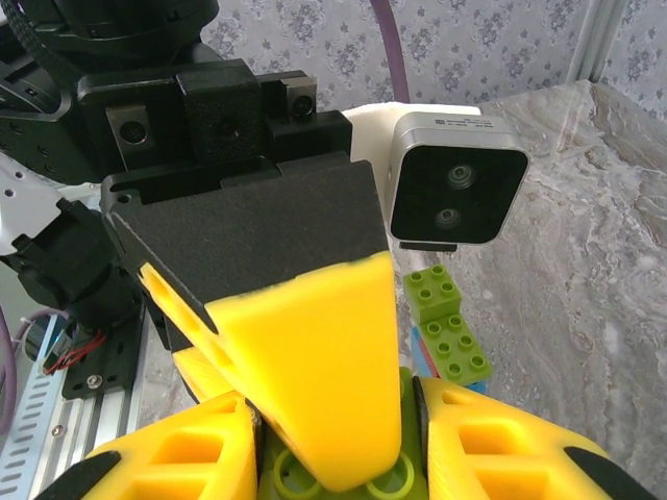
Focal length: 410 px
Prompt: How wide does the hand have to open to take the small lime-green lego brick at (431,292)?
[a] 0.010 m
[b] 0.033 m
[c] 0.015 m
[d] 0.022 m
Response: b

